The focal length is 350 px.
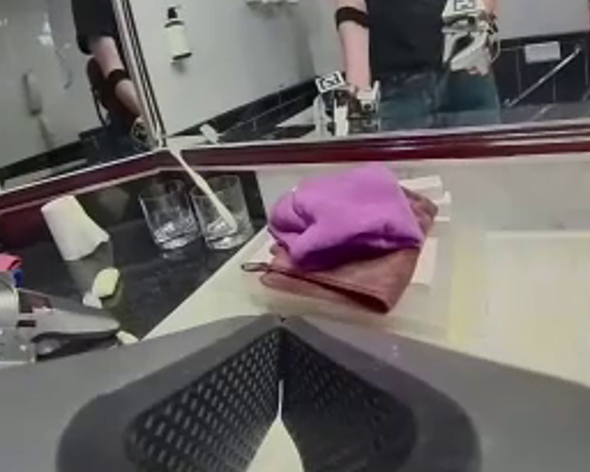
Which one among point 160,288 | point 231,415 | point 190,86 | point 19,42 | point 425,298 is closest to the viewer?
point 231,415

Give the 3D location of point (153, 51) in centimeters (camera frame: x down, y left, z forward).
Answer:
(-53.7, 43.5, 89.2)

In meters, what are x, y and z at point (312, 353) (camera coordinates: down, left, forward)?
(0.033, -0.005, 0.099)

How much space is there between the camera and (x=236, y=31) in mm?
1200

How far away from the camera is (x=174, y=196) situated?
527 mm

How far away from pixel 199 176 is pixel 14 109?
161.3 centimetres

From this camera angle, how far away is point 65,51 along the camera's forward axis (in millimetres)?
1501

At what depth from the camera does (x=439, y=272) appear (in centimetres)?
30.6

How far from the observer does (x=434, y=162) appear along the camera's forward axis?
1.265ft

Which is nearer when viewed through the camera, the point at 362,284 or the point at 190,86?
the point at 362,284

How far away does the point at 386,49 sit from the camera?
889 millimetres

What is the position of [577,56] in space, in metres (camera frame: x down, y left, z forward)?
(-1.073, -1.937, 1.742)

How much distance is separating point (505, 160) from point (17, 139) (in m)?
2.013

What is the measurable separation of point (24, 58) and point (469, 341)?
6.911ft

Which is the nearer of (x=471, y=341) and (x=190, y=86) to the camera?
(x=471, y=341)

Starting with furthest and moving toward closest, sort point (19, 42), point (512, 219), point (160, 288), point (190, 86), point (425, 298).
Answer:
point (19, 42) > point (190, 86) > point (160, 288) > point (512, 219) > point (425, 298)

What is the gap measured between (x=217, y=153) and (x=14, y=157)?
1.598 m

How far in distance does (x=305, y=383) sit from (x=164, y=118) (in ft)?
3.420

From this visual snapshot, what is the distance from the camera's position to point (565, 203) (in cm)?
34.2

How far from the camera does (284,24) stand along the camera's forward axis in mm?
1495

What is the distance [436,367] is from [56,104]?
2.106 meters

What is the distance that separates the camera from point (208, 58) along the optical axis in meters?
1.099

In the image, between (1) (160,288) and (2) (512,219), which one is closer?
(2) (512,219)
